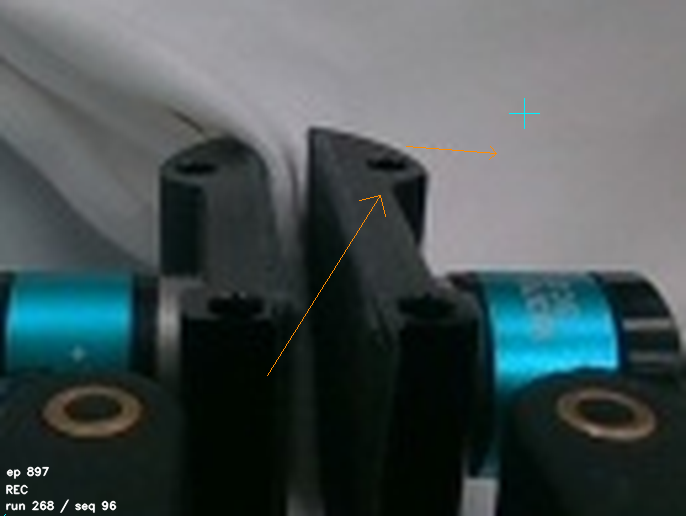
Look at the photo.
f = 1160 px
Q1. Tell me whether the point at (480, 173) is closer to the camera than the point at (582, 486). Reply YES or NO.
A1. NO

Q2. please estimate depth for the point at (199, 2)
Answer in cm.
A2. about 16.4 centimetres

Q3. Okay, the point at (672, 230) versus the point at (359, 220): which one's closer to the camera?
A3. the point at (359, 220)

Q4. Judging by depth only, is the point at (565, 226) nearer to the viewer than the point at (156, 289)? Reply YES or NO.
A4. NO

